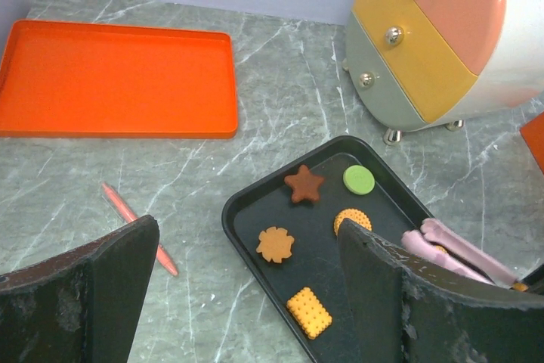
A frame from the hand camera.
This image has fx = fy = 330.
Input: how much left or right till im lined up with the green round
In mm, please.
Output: Should be 140 millimeters to the right.
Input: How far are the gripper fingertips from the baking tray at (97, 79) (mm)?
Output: Estimated at 427 millimeters.
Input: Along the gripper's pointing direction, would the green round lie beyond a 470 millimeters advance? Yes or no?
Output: no
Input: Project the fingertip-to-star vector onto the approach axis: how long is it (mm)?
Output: Roughly 189 millimeters.
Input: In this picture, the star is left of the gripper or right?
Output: Confirmed: right.
